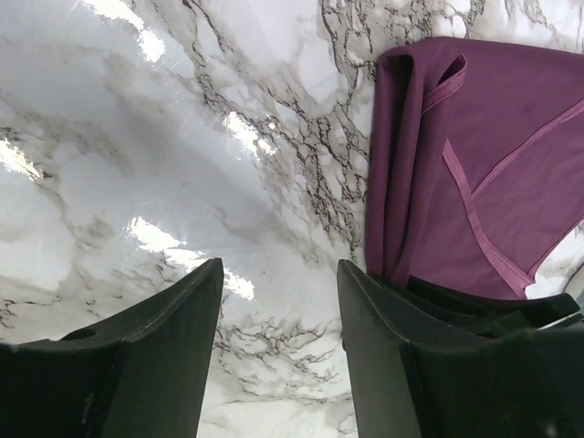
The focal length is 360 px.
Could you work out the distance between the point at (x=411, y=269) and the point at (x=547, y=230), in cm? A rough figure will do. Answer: It comes to 19 centimeters.
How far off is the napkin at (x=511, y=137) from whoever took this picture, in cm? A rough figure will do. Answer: Depth: 28 centimeters.
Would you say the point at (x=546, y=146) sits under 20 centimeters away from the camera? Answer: No
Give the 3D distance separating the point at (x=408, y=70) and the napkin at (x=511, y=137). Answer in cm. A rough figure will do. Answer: That's roughly 13 centimeters.
